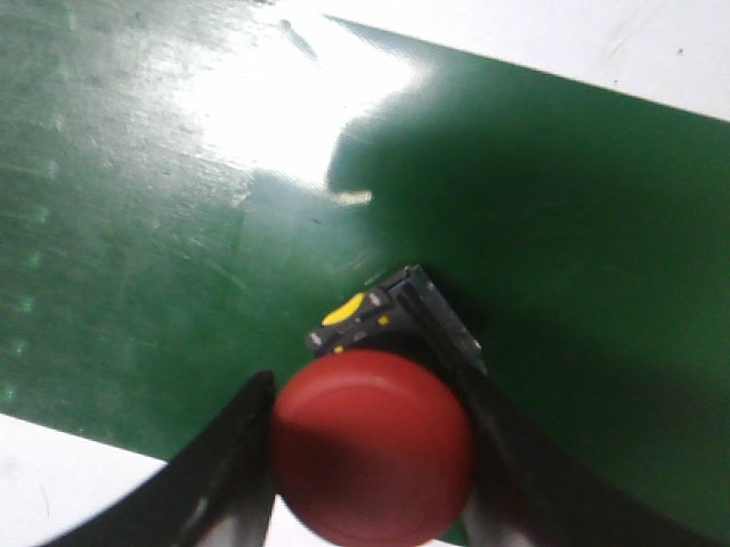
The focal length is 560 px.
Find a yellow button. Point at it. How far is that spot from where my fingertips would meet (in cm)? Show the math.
Where the fingertips would meet: at (375, 414), depth ≈ 11.7 cm
Yellow button: at (350, 307), depth ≈ 13.7 cm
Forward = object depth - fingertip depth = 13.7 - 11.7 = 2.0 cm
Right of the fingertips ≈ -0.6 cm
Down from the fingertips ≈ -2.0 cm
Total distance = √(forward² + right² + down²) = √(2.0² + (-0.6)² + (-2.0)²) = 2.9 cm
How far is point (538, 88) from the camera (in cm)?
15.9
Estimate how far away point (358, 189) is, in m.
0.166
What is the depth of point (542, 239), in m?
0.165
